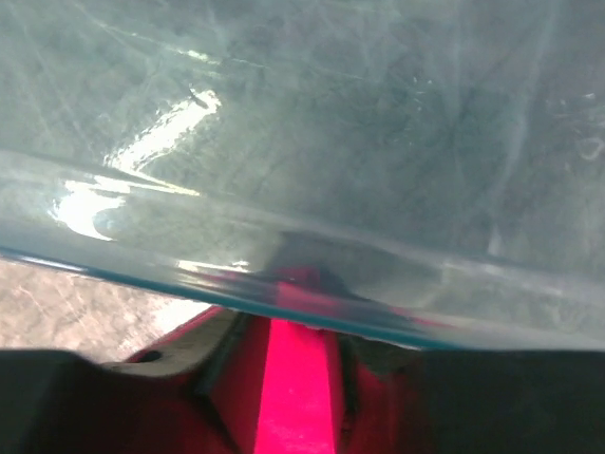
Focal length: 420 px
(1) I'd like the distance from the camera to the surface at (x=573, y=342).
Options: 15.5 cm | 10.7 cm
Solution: 15.5 cm
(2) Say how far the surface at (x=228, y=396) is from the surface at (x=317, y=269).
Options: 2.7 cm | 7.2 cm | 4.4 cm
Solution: 7.2 cm
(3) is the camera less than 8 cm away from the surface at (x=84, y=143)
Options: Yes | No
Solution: No
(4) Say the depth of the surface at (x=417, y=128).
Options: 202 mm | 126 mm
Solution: 126 mm
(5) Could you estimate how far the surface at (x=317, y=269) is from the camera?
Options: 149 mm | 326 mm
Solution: 149 mm
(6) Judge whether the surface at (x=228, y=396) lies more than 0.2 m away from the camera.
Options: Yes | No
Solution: No
